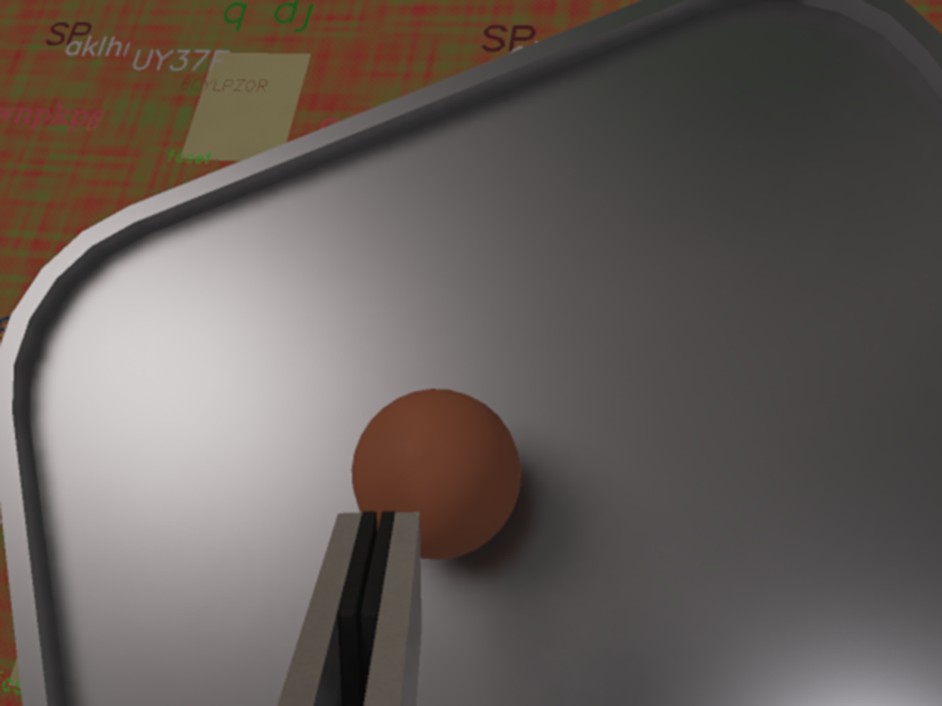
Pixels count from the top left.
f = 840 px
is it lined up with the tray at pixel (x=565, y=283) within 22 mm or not no
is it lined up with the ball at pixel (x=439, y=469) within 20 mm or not yes
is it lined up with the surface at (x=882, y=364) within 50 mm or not no
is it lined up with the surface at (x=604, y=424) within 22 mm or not no
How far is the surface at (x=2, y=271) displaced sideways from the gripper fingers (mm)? left by 146 mm
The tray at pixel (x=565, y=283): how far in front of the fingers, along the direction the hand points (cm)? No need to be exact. ~12 cm
